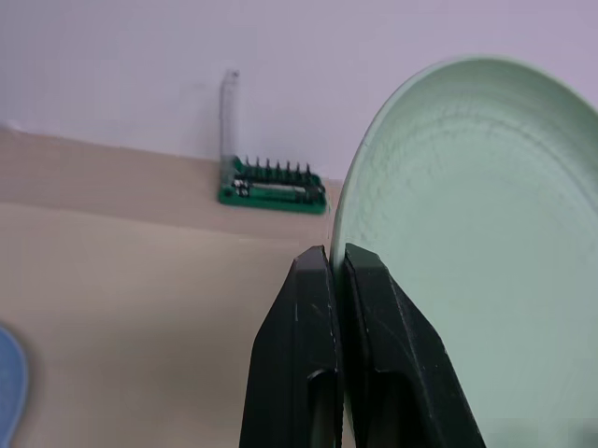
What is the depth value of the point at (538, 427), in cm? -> 14
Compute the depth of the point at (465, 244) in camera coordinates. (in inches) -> 6
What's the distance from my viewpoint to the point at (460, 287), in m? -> 0.14
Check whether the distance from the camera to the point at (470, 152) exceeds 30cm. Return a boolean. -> False
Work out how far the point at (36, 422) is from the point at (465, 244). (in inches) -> 11
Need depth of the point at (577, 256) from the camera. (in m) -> 0.17
